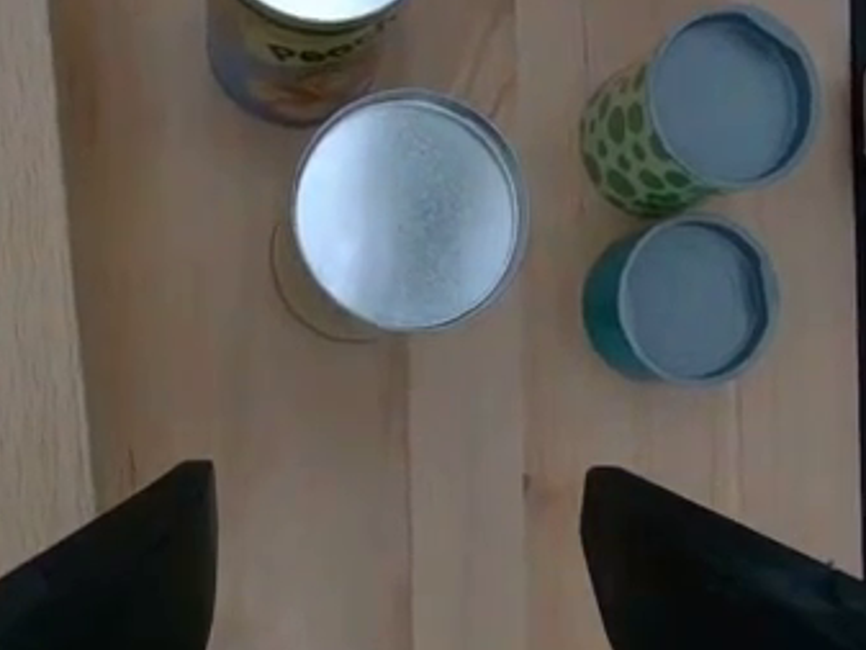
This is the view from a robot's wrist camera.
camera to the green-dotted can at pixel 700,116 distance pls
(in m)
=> 0.288 m
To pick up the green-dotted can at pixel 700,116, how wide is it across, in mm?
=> 58 mm
